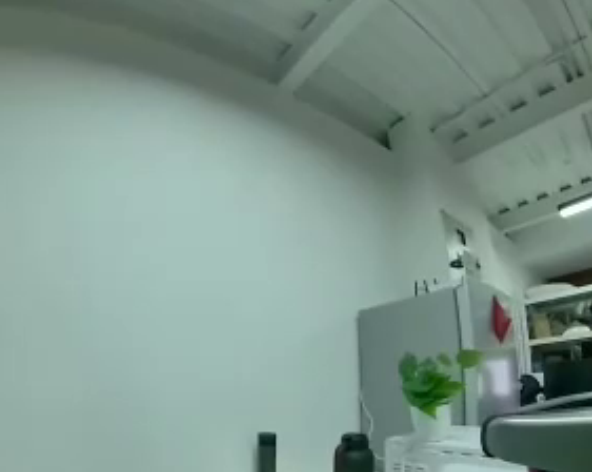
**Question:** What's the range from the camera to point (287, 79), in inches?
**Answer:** 68.0 in

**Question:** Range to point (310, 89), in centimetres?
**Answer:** 199.0 cm

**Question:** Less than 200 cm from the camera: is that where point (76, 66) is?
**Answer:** yes

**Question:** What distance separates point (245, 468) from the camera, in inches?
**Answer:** 34.8 in

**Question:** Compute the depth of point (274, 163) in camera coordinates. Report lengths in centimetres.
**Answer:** 152.2 cm

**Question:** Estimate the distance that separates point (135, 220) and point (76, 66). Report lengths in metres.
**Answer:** 0.754 m

